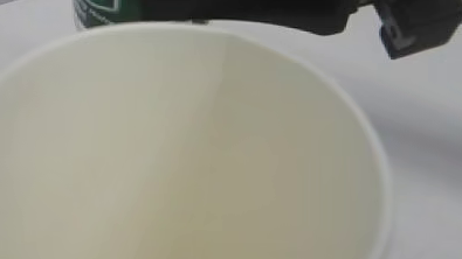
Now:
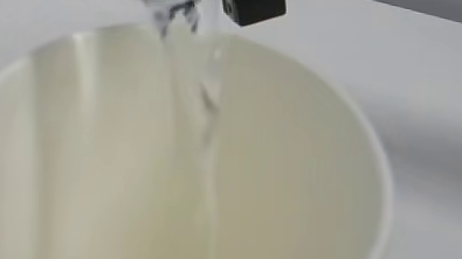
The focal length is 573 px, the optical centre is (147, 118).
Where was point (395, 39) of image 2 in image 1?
out of view
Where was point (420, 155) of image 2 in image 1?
out of view
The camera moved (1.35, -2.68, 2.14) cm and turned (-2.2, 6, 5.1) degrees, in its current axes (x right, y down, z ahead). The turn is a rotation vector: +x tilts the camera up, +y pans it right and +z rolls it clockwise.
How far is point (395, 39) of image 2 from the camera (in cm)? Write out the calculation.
Same point in image 1: out of view, so can't triangulate
Estimated depth ≈ 53.6 cm
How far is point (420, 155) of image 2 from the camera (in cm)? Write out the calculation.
Same point in image 1: out of view, so can't triangulate
Estimated depth ≈ 36.4 cm
